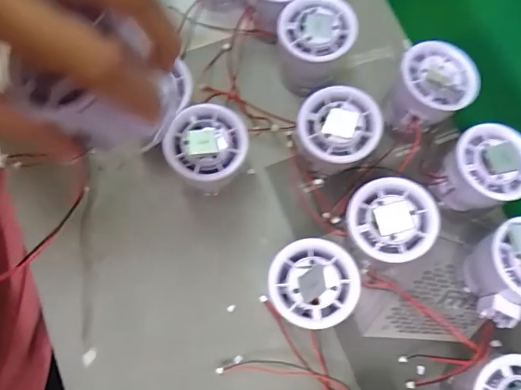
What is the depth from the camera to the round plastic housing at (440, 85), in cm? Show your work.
Edges: (390, 92), (479, 91)
Physical size across the line of sight ≈ 7.1 cm
Size in the image = √((479 - 390)² + (92 - 91)²) = 89 px
Focal length ≈ 430 px
Distance from the camera = focal length × physical size / size in the image = 430 × 7.1 / 89 = 34.3 cm
